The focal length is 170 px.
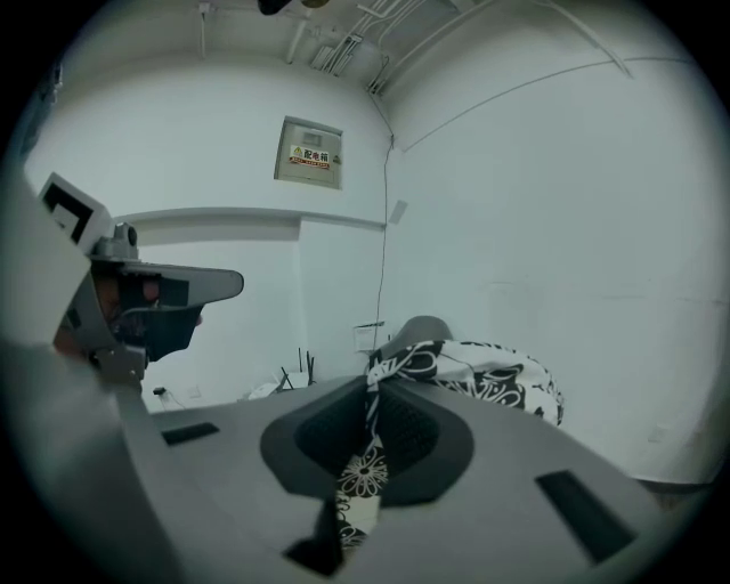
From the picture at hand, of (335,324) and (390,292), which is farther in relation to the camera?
(390,292)

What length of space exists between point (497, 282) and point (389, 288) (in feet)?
2.668

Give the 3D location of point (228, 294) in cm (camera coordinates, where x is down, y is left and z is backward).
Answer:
(0.5, 12.9, -13.4)

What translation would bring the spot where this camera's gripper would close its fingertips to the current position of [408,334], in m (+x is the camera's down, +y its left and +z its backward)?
(0.241, -0.269, -0.965)

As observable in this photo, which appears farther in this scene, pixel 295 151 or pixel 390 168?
pixel 390 168

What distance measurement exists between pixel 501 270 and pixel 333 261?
1024 millimetres

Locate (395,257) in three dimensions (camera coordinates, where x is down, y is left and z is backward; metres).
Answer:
(-0.268, -0.228, -1.422)

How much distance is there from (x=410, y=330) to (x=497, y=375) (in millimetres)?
1014

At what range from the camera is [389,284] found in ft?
4.650

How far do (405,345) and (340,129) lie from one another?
1722 mm

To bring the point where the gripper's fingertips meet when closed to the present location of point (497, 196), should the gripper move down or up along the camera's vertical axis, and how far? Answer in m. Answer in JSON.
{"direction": "up", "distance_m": 0.551}

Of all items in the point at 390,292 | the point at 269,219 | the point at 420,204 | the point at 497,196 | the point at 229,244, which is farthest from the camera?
the point at 390,292

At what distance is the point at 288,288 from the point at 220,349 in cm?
59.3

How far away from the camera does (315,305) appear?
110.8 cm

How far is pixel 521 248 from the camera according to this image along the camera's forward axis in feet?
2.186

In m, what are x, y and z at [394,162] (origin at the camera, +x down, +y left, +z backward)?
(-1.074, -0.220, -1.261)

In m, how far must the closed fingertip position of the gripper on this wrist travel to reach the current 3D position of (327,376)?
1.223

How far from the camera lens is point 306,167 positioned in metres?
1.021

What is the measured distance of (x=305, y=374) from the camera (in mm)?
1032

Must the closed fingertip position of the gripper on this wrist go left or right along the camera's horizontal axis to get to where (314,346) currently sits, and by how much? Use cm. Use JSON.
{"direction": "left", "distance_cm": 35.4}

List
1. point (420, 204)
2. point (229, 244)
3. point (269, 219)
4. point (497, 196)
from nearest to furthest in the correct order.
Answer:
point (497, 196) < point (229, 244) < point (269, 219) < point (420, 204)

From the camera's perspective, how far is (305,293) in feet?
3.512

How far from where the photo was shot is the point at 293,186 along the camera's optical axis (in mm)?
950

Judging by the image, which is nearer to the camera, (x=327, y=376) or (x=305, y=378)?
(x=305, y=378)

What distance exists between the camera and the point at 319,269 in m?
1.122

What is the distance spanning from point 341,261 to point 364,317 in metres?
0.459

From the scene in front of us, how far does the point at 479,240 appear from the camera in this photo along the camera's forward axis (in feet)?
2.807
